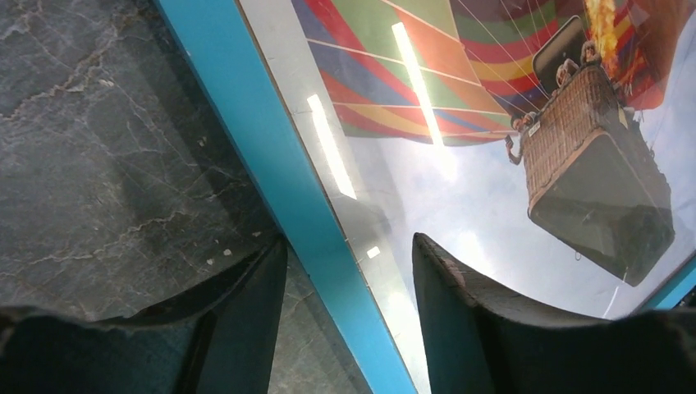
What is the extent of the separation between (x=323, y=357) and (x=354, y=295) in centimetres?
4.3

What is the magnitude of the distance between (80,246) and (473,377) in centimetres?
13.0

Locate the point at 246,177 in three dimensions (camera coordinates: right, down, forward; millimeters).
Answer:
(-42, -8, 141)

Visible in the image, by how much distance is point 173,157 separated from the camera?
128 millimetres

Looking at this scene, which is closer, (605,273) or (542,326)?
(542,326)

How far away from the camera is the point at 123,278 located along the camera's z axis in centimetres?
12.9

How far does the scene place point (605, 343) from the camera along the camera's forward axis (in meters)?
0.041

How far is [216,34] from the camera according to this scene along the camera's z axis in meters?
0.113

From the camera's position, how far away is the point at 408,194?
0.552 ft

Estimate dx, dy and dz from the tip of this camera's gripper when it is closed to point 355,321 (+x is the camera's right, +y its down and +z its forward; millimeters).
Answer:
(3, 38, 12)

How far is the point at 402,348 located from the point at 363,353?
28 mm

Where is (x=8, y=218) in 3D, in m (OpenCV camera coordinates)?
(-0.109, 0.006, 0.111)

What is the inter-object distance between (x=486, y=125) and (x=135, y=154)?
156 millimetres

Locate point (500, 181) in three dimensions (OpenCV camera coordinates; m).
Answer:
(0.080, -0.009, 0.193)

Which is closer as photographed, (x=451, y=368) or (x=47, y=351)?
(x=47, y=351)

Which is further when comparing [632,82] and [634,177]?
[634,177]

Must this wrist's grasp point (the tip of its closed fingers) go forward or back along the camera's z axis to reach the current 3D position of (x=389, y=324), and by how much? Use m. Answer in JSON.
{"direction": "forward", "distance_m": 0.029}

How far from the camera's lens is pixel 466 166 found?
7.07 inches

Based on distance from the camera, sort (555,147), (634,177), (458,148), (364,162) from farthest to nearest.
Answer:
1. (634,177)
2. (555,147)
3. (458,148)
4. (364,162)

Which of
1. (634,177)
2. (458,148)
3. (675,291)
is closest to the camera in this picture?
(458,148)

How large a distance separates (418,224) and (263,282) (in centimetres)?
9.1

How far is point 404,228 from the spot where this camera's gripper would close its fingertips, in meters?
0.034

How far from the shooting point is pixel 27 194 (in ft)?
0.367

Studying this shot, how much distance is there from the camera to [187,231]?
0.135 metres

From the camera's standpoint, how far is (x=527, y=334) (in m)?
0.052

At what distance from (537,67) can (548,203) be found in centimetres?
8.1

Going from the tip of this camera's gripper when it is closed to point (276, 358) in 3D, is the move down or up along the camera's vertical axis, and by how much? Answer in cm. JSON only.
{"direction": "down", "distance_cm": 5.6}
